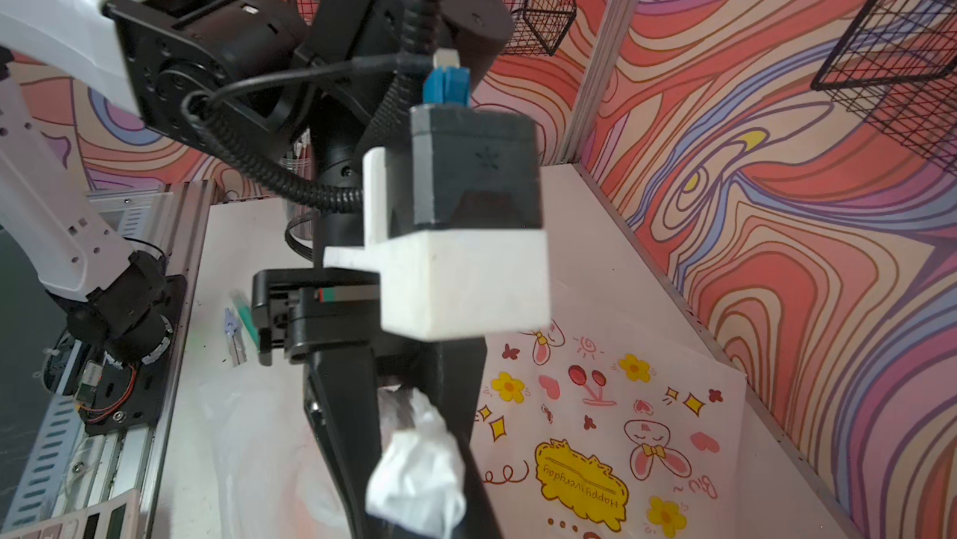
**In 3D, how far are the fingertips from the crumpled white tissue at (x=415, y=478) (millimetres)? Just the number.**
20

